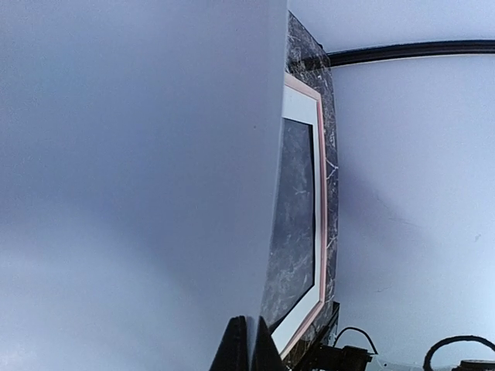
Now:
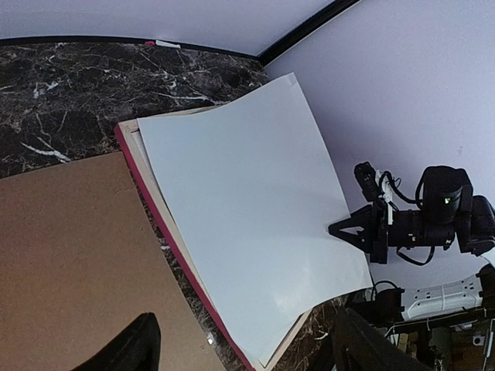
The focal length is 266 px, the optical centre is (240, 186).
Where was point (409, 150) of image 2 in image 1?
[433, 216]
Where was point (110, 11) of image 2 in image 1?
out of view
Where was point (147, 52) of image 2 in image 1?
out of view
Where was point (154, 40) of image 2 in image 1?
out of view
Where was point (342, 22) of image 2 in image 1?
[425, 65]
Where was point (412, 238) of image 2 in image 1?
moved
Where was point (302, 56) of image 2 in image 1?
[371, 76]
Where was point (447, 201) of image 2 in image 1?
moved
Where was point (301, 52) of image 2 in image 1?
[372, 72]
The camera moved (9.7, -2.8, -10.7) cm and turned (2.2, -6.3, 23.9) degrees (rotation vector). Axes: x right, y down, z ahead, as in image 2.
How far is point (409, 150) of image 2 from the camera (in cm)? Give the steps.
Match in image 1: (433, 216)
Lens distortion: too large to triangulate
Estimated depth ≈ 60.7 cm
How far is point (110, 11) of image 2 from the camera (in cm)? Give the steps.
Match in image 1: out of view, so can't triangulate
Estimated depth ≈ 33.8 cm
